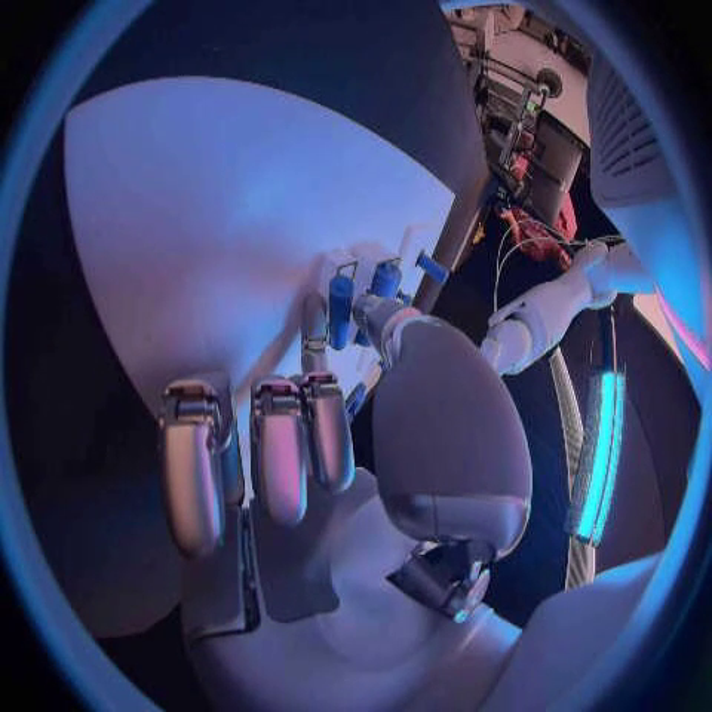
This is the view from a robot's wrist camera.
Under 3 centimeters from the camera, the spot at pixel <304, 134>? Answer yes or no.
No.
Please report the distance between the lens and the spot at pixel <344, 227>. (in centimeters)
11.5 centimeters.
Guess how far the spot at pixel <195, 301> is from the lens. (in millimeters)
66 millimeters.
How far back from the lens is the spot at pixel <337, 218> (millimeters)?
107 millimeters.
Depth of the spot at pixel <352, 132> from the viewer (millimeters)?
79 millimeters.
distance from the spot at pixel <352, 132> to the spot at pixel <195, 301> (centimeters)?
10.0 centimeters.
